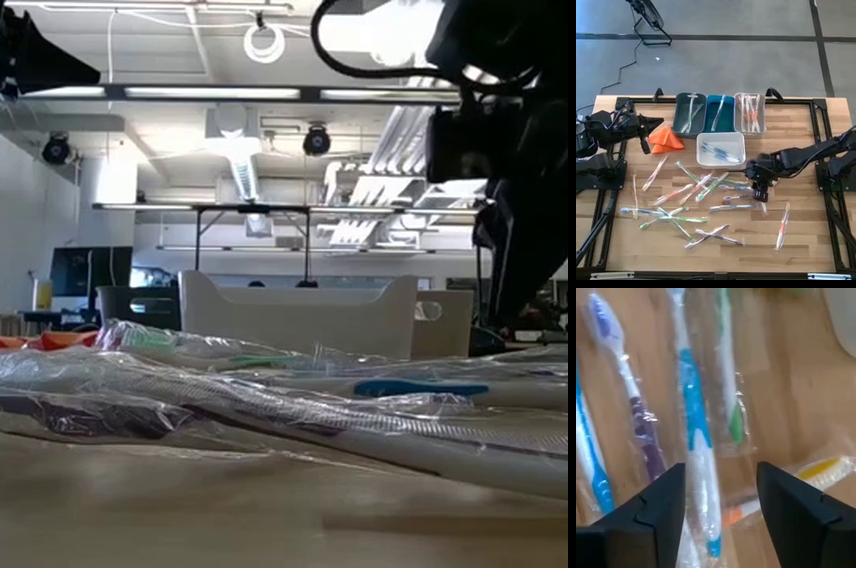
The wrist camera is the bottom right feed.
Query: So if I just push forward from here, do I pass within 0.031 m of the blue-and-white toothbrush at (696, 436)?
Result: yes
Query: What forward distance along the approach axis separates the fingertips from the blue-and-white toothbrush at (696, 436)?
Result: 4 cm
